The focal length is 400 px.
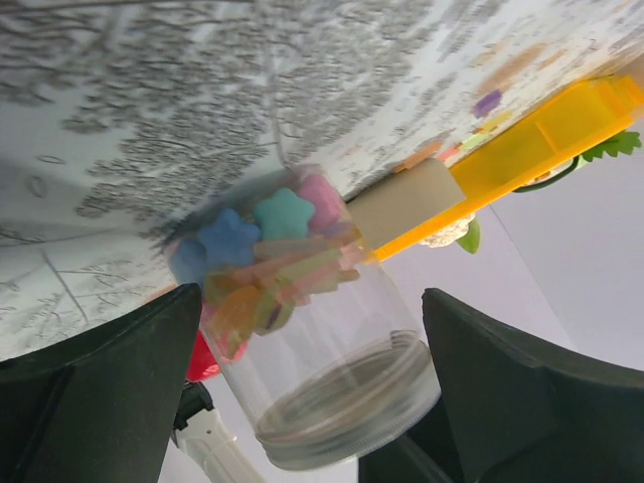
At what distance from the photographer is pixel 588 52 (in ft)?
0.884

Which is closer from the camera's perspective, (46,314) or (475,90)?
(46,314)

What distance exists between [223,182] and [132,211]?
31 mm

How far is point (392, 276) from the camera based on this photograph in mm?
959

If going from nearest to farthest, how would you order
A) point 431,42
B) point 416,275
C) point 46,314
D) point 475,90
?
point 431,42 → point 46,314 → point 475,90 → point 416,275

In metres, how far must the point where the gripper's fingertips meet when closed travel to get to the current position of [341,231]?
0.029

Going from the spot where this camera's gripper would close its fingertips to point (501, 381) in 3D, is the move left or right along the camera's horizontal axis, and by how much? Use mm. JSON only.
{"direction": "right", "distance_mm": 42}

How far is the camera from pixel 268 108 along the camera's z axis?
3.99 inches

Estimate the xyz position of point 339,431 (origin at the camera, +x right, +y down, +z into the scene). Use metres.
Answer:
(0.009, 0.064, 0.135)

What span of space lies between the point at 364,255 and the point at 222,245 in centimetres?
5.9

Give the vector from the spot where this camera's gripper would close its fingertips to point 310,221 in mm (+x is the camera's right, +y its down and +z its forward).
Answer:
(0, -27, 7)

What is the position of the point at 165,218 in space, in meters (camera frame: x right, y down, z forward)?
(-0.051, -0.009, 0.135)

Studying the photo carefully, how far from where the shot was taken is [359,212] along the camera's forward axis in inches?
11.77

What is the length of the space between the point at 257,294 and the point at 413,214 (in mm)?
176

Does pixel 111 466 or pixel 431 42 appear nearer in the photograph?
pixel 111 466

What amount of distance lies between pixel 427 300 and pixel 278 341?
0.185 feet

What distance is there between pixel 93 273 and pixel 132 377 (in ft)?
0.228

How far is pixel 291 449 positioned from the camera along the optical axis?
0.141 metres

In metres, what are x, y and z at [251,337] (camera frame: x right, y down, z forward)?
(-0.024, 0.034, 0.147)

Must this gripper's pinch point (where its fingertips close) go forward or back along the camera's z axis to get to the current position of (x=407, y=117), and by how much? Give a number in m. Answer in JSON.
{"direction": "forward", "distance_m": 0.030}

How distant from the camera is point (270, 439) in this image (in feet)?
0.482

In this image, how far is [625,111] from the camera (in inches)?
14.94

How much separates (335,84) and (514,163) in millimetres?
403

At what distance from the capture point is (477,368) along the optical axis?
0.323 feet

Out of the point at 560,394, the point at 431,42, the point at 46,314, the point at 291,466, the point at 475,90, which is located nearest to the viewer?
the point at 560,394

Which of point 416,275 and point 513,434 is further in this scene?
point 416,275

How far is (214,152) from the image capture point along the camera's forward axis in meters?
0.109
